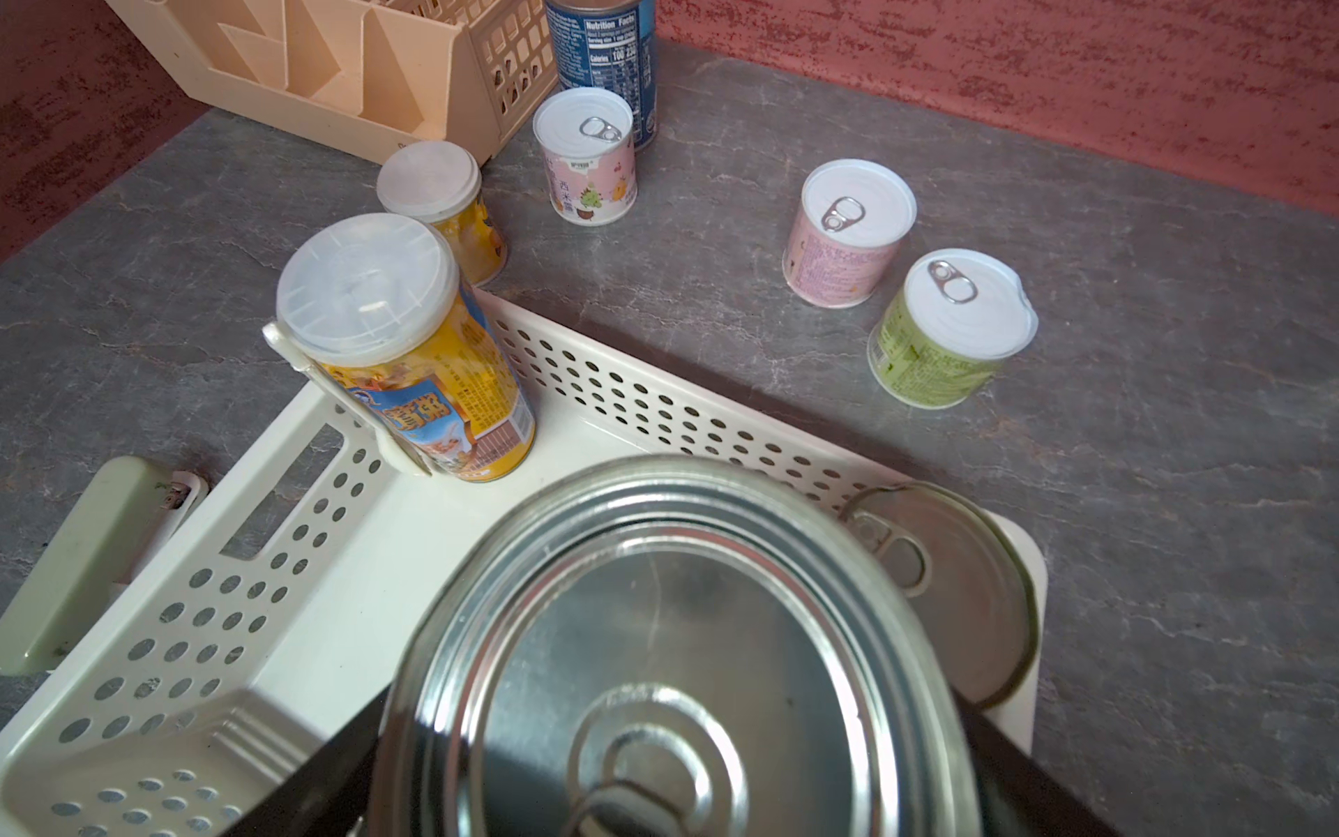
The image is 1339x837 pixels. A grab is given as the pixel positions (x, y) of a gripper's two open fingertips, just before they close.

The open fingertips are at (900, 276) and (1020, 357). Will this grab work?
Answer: Yes

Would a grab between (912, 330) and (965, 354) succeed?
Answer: No

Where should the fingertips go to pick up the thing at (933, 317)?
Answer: [[882, 294], [1006, 379]]

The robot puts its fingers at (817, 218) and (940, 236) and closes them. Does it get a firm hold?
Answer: No

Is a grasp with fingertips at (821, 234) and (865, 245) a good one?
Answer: No

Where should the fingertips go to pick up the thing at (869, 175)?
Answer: [[785, 217], [905, 260]]

